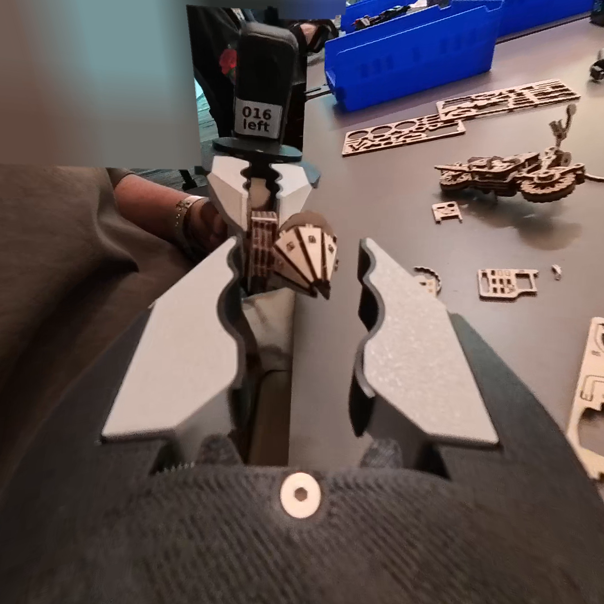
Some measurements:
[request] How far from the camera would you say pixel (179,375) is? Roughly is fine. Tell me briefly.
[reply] Pixel (179,375) lies at roughly 7 cm from the camera.
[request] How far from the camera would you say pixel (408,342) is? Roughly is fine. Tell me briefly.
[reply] Pixel (408,342) lies at roughly 8 cm from the camera.
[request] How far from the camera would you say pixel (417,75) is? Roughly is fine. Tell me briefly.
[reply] Pixel (417,75) lies at roughly 55 cm from the camera.
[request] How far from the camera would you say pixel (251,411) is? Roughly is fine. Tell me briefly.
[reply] Pixel (251,411) lies at roughly 23 cm from the camera.
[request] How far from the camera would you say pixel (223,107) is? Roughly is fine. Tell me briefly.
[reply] Pixel (223,107) lies at roughly 110 cm from the camera.
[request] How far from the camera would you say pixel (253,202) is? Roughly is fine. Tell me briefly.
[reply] Pixel (253,202) lies at roughly 25 cm from the camera.
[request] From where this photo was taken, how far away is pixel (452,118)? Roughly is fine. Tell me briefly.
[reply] Pixel (452,118) is at a depth of 44 cm.
